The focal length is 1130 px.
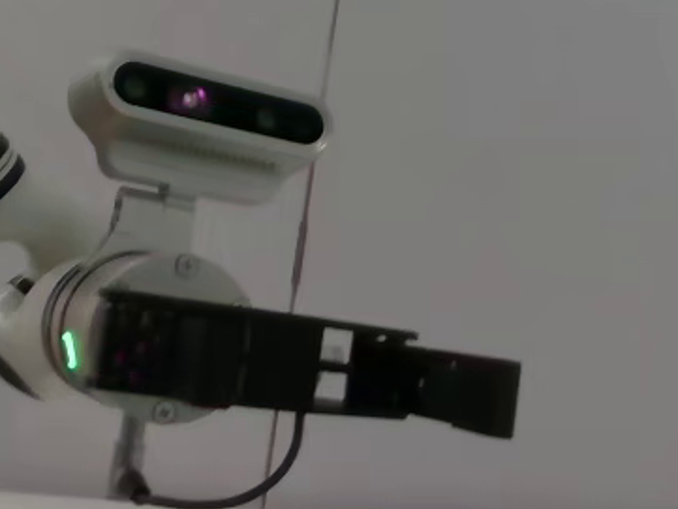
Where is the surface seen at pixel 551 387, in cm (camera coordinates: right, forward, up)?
(14.9, 79.9, -9.4)

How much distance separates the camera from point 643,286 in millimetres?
804

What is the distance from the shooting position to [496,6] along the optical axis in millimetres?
750

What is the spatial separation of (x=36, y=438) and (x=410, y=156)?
295 millimetres

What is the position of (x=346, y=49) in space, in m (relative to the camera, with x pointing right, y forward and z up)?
(0.005, 0.733, 0.133)

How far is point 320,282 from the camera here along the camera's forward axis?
750 mm

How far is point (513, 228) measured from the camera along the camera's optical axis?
0.775 meters

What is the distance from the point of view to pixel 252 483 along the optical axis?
766 millimetres

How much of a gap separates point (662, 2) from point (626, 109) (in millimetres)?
79

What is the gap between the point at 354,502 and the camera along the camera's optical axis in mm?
778

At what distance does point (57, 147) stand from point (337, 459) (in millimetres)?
273

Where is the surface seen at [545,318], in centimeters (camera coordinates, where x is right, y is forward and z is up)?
(14.4, 79.1, -4.5)

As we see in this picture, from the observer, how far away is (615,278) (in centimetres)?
79.9

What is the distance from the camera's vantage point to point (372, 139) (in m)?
0.745

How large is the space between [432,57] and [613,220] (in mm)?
176

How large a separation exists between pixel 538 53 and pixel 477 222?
0.401 ft

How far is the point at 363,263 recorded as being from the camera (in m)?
0.755

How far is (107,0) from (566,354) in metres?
0.388
